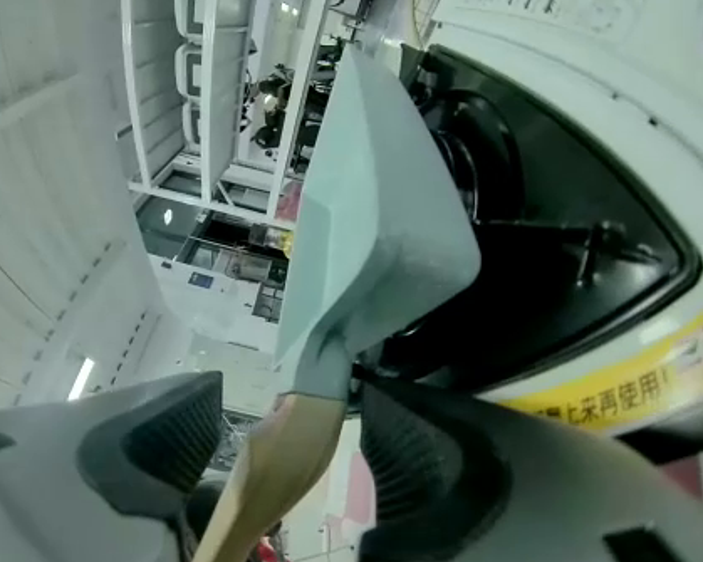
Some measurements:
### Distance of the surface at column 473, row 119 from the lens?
11.2 cm

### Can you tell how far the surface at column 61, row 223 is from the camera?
128.8 cm

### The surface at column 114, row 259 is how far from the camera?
211.1 cm

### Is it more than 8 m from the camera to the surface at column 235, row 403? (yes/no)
No

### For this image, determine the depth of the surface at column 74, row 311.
163.0 cm

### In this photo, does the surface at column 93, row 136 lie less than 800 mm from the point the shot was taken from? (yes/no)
No

